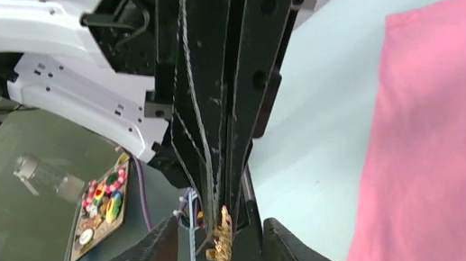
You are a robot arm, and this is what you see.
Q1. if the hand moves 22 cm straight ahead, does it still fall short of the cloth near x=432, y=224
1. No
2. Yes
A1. 1

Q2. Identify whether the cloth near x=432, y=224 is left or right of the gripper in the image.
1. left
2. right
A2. 2

